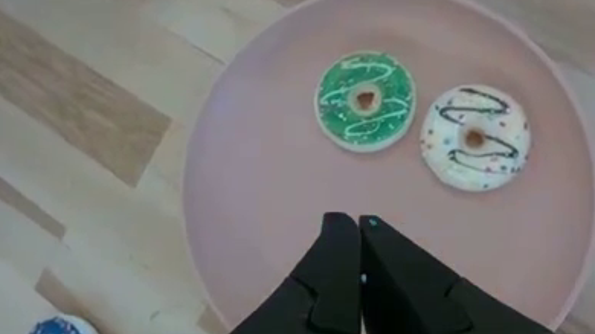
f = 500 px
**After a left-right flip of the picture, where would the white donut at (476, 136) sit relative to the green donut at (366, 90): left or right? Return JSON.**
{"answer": "left"}

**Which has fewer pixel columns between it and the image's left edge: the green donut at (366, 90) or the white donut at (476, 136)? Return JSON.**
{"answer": "the green donut"}

